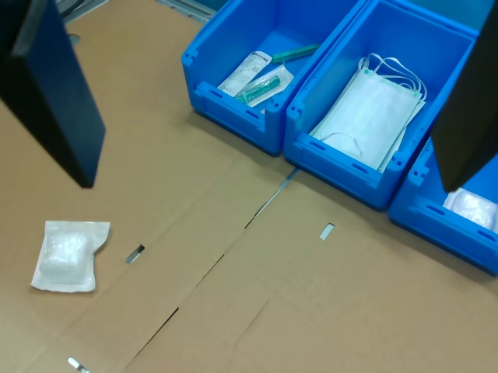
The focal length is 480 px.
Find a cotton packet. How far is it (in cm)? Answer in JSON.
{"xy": [71, 242], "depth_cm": 51.6}
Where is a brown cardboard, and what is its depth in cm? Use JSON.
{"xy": [369, 298], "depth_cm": 54.1}
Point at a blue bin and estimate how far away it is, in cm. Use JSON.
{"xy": [268, 26], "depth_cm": 75.7}
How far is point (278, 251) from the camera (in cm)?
56.9
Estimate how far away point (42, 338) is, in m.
0.483
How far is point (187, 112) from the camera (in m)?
0.700
